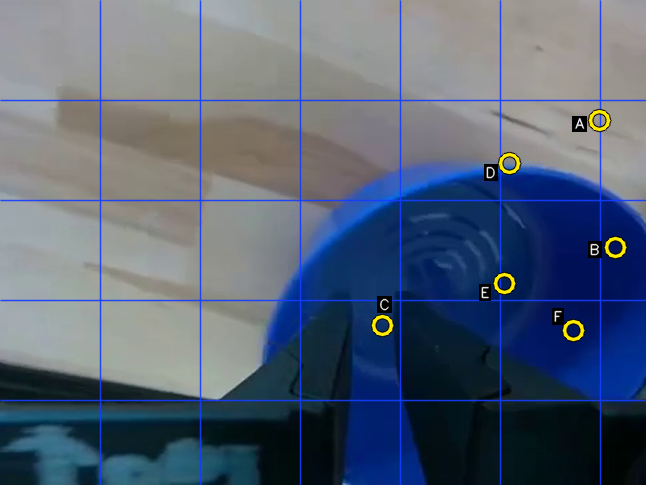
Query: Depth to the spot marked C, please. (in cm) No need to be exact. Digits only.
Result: 16
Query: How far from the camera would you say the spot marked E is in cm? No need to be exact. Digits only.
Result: 16
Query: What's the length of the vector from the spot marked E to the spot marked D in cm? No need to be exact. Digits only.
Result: 4
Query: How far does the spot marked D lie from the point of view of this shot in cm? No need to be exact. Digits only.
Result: 14
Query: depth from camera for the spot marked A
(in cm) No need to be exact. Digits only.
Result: 14
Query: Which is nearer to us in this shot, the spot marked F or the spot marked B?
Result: spot marked B
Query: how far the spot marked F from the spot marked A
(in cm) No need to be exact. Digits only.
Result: 7
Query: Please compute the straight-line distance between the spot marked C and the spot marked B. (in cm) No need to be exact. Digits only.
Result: 8
